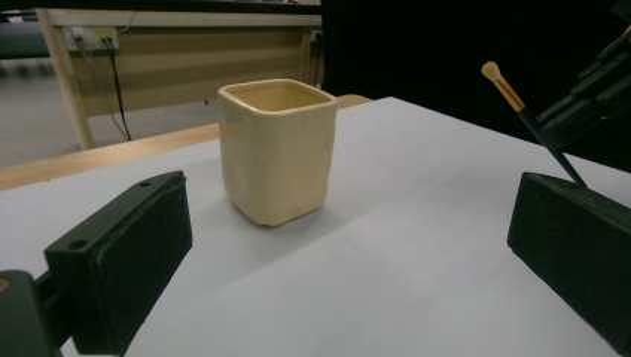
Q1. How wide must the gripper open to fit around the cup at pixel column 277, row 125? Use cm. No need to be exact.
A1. About 10 centimeters, judging by the image.

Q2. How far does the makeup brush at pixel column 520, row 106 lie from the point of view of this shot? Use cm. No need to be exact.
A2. Roughly 26 centimeters from the viewpoint.

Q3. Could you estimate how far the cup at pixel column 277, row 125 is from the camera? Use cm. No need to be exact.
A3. Depth: 24 centimeters.

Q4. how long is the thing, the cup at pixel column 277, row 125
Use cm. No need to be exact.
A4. Maybe 14 centimeters.

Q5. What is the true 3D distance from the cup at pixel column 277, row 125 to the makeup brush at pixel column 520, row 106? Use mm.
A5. My estimate is 194 millimeters.

